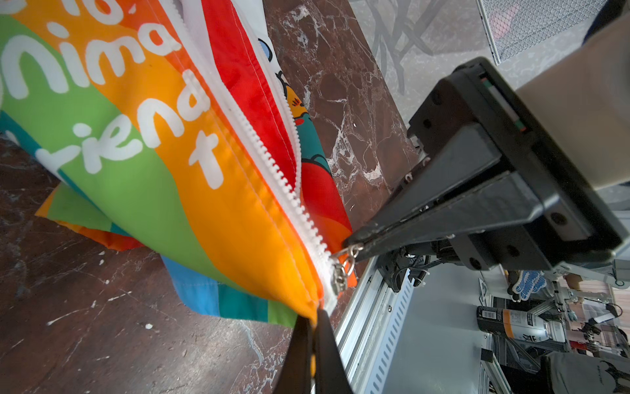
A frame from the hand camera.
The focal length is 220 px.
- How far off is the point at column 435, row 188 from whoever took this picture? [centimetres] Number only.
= 10.0
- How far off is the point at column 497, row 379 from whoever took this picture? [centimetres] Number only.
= 61.5
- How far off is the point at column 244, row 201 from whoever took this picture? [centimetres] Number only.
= 8.9
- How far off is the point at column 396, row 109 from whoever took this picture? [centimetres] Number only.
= 54.7
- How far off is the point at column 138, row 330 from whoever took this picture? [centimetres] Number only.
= 17.4
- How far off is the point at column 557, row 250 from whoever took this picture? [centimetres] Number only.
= 10.6
